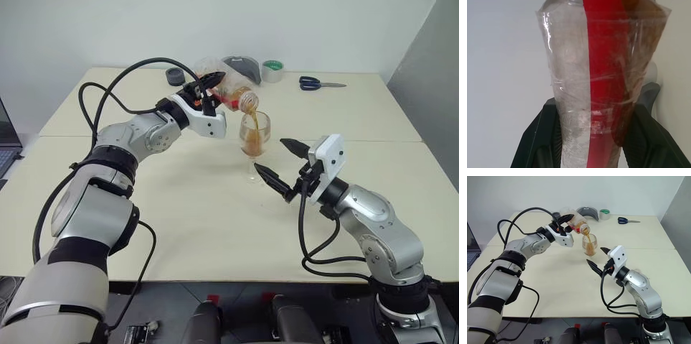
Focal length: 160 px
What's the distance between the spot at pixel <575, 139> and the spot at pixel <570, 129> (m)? 0.006 m
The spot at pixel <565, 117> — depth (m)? 0.071 m
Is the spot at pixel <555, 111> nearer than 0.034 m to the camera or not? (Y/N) N
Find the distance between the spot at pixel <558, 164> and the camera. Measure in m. 0.078 m
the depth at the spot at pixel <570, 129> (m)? 0.073 m
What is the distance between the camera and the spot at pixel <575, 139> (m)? 0.075 m
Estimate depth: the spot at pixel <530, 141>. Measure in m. 0.061 m
